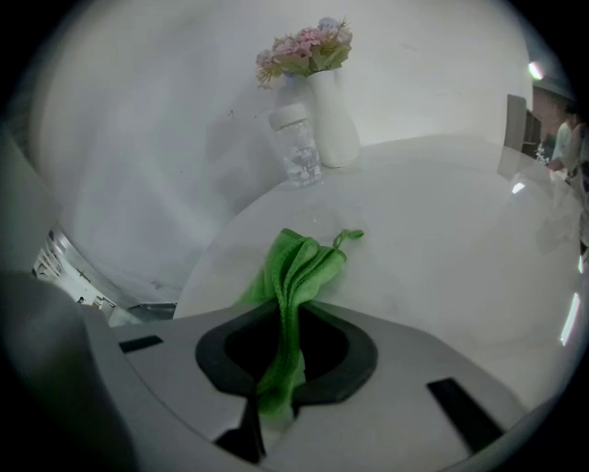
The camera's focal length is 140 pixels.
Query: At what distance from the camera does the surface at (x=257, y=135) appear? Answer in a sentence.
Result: The surface at (x=257, y=135) sits 13.2 in from the camera.
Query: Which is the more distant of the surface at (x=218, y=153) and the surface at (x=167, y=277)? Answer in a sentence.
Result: Of the surface at (x=218, y=153) and the surface at (x=167, y=277), the more distant from the viewpoint is the surface at (x=167, y=277).
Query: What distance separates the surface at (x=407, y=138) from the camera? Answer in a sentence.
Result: Relative to the camera, the surface at (x=407, y=138) sits at a depth of 12.9 in.
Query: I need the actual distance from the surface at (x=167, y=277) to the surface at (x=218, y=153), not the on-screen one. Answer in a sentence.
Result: The distance from the surface at (x=167, y=277) to the surface at (x=218, y=153) is 36.9 in.
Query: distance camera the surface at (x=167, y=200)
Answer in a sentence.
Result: In this image, the depth of the surface at (x=167, y=200) is roughly 16.8 in.
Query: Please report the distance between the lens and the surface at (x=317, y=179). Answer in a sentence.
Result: The camera sees the surface at (x=317, y=179) at a depth of 10.4 in.
